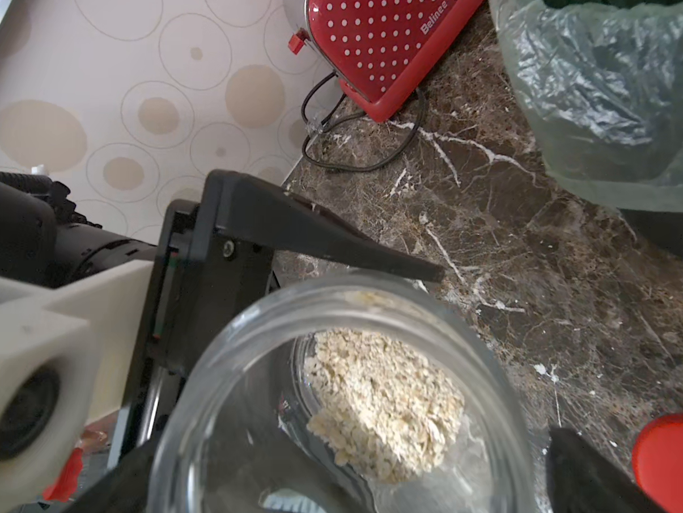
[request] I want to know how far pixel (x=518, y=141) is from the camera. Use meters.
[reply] approx. 0.403 meters
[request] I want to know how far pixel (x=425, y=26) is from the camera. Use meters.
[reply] approx. 0.476 meters
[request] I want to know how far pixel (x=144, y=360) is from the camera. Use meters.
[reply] approx. 0.146 meters
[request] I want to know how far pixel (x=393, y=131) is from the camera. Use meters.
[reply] approx. 0.540 meters
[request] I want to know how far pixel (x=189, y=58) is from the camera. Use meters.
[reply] approx. 0.583 meters
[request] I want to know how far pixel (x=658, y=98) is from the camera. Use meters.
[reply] approx. 0.113 meters
